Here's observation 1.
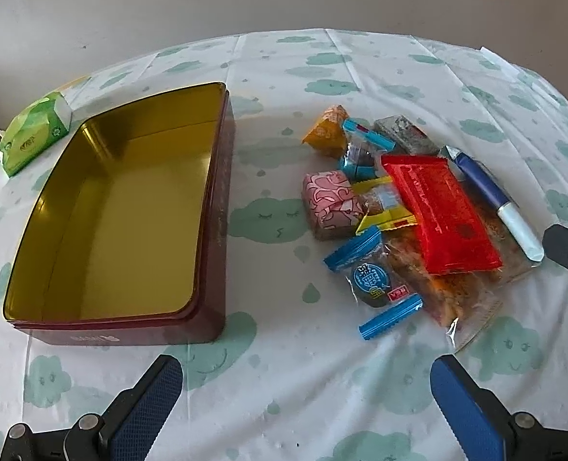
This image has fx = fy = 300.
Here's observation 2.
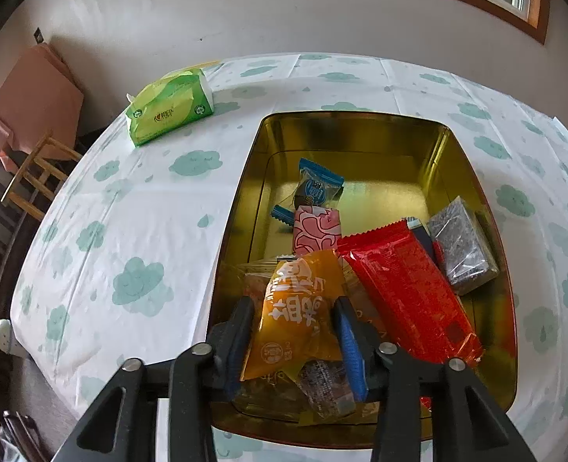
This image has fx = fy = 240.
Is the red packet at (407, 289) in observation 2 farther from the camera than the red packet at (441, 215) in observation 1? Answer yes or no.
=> no
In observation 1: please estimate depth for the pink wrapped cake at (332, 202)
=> roughly 19.9cm
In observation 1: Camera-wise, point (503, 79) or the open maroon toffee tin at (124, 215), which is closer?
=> the open maroon toffee tin at (124, 215)
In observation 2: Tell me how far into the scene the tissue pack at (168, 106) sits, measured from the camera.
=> roughly 28.1cm
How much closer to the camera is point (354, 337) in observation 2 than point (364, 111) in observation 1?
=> 23.1cm
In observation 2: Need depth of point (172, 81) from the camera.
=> roughly 27.7cm
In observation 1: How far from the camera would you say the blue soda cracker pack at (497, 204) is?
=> roughly 18.8cm
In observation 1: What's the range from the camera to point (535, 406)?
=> roughly 12.4cm
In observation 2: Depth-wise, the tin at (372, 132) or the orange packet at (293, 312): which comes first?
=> the orange packet
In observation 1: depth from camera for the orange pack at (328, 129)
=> roughly 23.9cm
